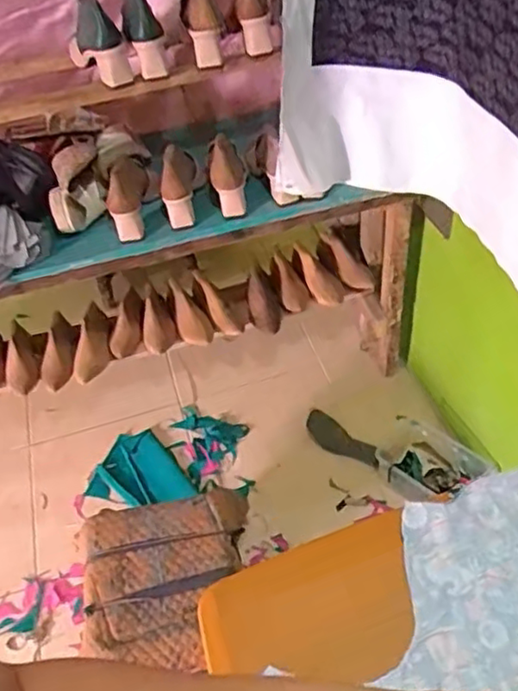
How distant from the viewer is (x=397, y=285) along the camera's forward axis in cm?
159.3

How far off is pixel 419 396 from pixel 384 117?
0.84 metres

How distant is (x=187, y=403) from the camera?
5.889 feet

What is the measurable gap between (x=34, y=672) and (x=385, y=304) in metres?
1.36

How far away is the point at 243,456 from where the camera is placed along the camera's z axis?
5.355 ft

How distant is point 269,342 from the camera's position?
1830 mm

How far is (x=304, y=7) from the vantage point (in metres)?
1.16

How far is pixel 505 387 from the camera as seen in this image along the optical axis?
5.699 ft

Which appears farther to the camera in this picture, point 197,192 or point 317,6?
point 197,192

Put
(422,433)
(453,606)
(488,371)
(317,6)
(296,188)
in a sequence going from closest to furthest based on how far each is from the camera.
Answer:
(453,606) < (317,6) < (296,188) < (422,433) < (488,371)

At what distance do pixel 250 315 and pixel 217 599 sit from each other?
3.317 feet

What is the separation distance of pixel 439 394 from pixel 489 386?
13.7cm

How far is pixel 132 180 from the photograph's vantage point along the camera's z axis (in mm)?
1343

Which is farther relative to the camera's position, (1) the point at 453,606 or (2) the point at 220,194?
(2) the point at 220,194

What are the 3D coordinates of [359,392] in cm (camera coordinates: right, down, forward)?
(29.0, 13.4, 184.7)

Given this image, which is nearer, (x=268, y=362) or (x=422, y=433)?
(x=422, y=433)

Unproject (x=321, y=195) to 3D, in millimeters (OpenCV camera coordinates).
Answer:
(124, -297, 1291)

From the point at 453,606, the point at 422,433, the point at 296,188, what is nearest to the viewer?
the point at 453,606

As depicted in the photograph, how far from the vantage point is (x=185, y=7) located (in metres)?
1.22

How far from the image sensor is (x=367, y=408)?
1.85m

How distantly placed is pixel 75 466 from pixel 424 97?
1202 millimetres

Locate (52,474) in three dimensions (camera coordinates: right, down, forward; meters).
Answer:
(-0.531, 0.333, 1.680)

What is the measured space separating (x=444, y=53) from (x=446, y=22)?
0.157 feet
